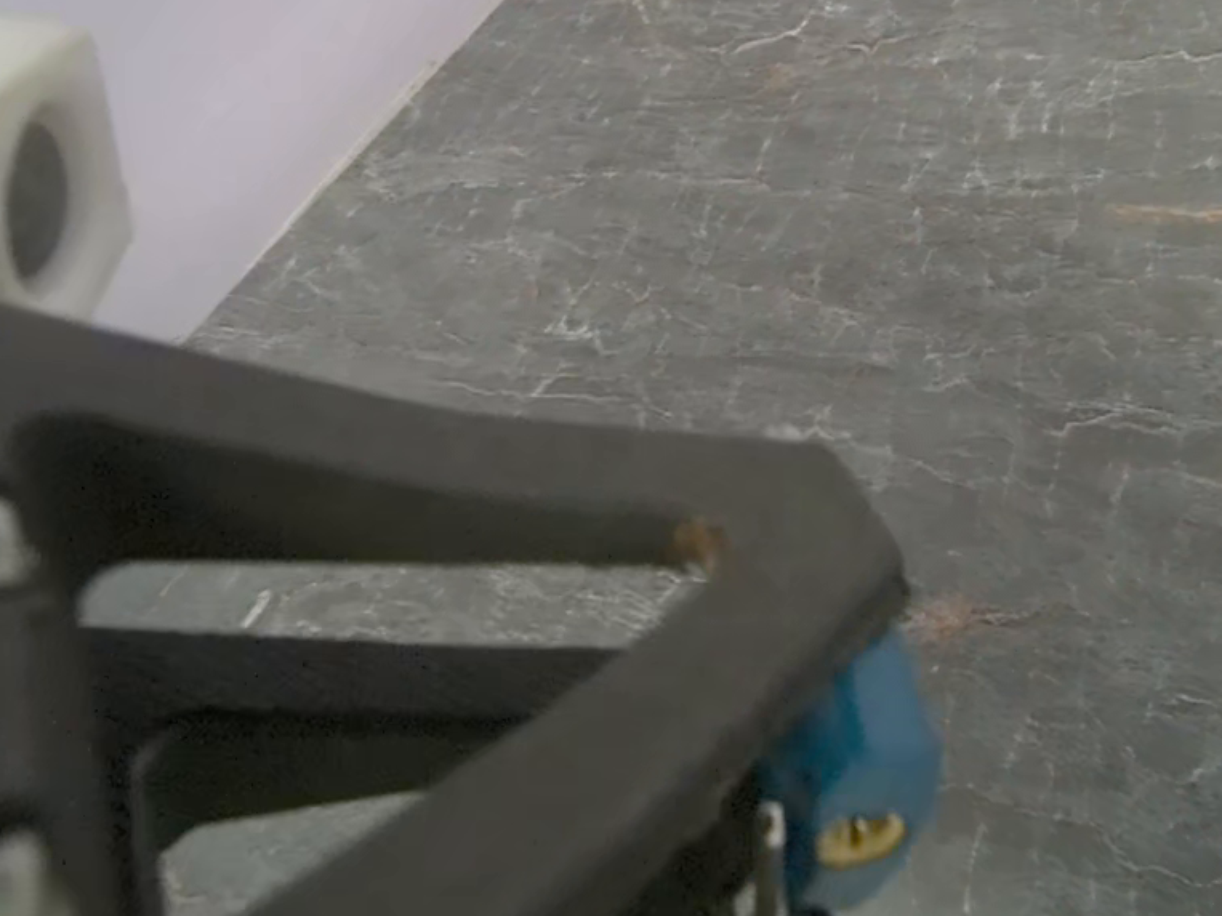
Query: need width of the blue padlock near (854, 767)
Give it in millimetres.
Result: roughly 15 millimetres
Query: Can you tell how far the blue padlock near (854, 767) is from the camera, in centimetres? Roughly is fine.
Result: roughly 8 centimetres
